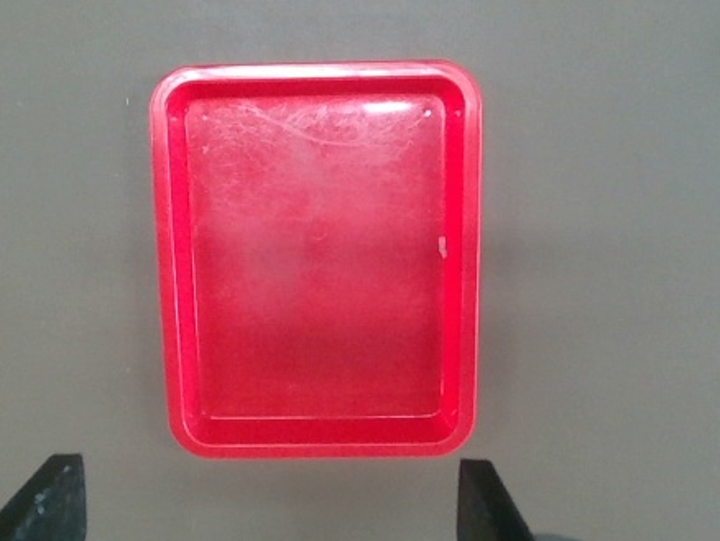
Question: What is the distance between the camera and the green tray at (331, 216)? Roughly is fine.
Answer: no green tray in this image

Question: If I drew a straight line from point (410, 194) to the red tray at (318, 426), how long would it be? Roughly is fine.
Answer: 9 in

